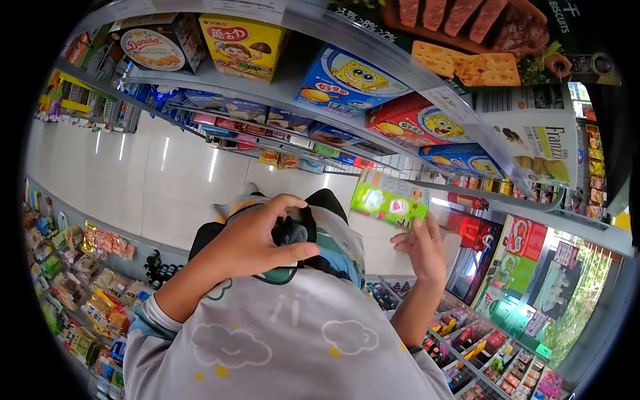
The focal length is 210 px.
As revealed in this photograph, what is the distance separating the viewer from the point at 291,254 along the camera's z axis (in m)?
0.228

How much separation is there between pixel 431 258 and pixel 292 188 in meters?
1.186

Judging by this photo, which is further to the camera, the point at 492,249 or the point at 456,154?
the point at 492,249

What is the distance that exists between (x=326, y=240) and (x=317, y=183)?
1218mm

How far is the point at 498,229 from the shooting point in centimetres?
167.5

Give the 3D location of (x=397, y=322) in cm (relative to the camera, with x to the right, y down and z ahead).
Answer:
(12.7, 24.8, 35.1)

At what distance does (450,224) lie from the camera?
7.006 feet

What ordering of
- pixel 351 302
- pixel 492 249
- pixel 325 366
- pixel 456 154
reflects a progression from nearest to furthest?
pixel 325 366, pixel 351 302, pixel 456 154, pixel 492 249

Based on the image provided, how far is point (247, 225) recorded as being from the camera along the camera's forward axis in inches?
9.16

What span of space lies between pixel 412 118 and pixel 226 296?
33.2cm

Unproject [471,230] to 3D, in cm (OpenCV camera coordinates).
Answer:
(150.7, 33.2, 187.2)

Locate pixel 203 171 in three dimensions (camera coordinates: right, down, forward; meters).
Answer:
(-1.594, -0.355, 2.097)

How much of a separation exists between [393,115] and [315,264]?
0.244 m

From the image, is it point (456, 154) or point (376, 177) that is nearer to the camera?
point (456, 154)

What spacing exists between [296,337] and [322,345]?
0.032 metres

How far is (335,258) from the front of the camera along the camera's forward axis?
13.78 inches

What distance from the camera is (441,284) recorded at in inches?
13.05

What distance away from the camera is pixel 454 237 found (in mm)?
1532

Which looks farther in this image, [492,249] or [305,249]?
[492,249]

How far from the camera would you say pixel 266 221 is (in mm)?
244

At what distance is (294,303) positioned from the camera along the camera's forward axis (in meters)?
0.238

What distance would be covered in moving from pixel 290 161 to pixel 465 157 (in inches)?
38.77

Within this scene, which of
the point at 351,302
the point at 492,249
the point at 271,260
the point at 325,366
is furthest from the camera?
the point at 492,249
